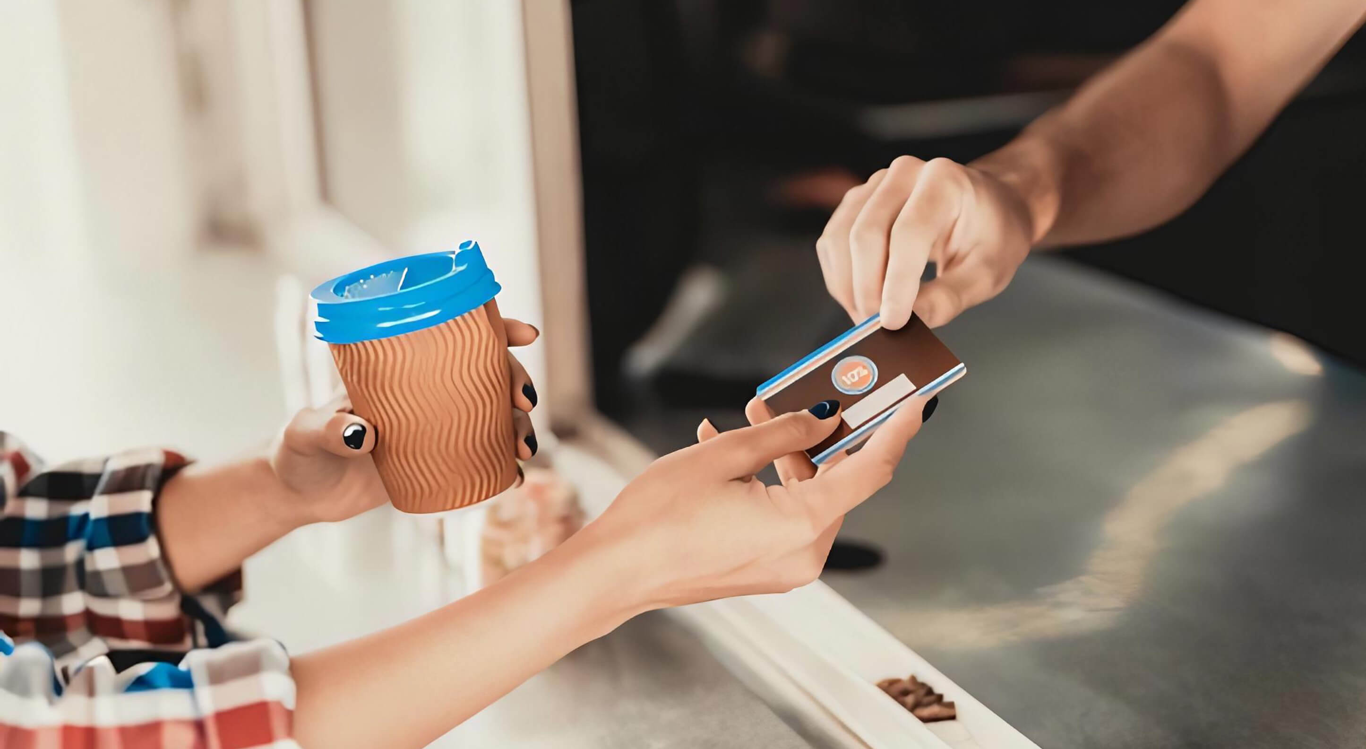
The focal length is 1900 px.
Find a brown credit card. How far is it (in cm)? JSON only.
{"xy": [862, 378], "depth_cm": 85.9}
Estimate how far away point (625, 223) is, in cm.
120.7
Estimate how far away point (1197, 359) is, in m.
0.839
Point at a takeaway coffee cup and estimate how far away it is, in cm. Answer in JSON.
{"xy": [425, 373], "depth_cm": 83.7}
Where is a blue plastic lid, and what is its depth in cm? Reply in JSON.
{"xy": [403, 295], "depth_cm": 81.0}
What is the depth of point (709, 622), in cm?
113.5
